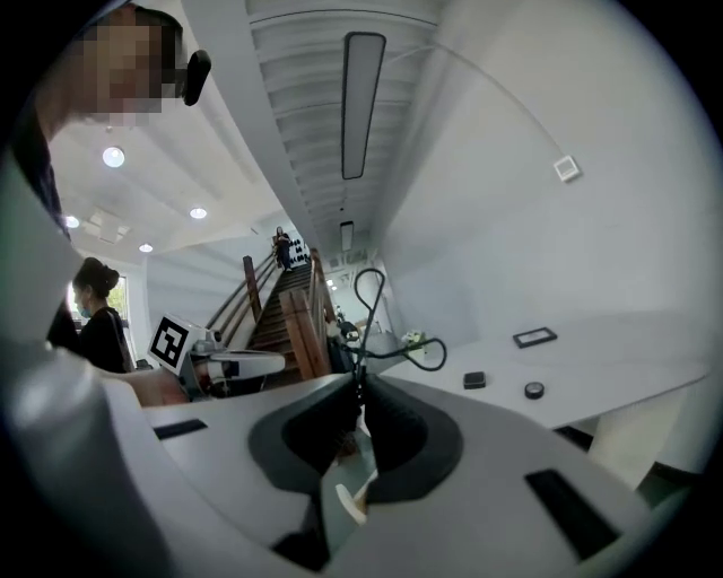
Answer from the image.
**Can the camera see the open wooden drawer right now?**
Nope

**Point to a square, then give the depth in m.**
475,381, 0.4 metres

